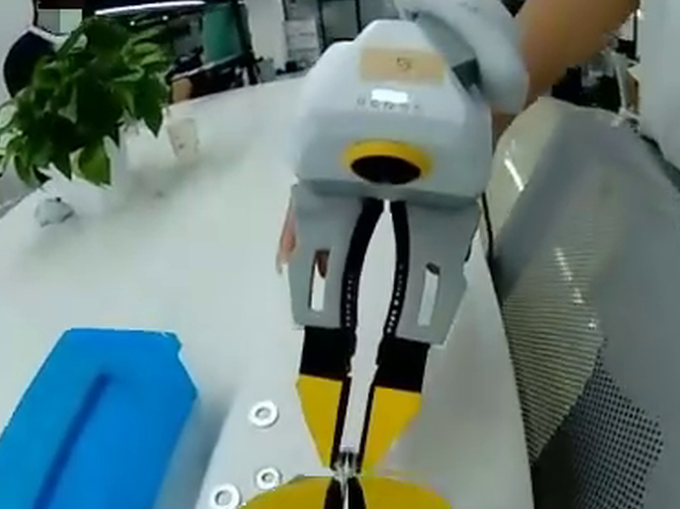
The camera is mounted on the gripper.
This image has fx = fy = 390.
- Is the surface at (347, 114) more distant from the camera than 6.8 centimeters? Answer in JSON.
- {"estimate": true}
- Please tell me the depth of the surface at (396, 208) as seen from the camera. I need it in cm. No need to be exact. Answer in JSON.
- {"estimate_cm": 17}
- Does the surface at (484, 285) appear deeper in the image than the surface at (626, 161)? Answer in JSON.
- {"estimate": true}
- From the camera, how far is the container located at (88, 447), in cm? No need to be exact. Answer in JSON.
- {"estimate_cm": 22}
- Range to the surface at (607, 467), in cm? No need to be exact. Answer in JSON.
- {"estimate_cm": 17}
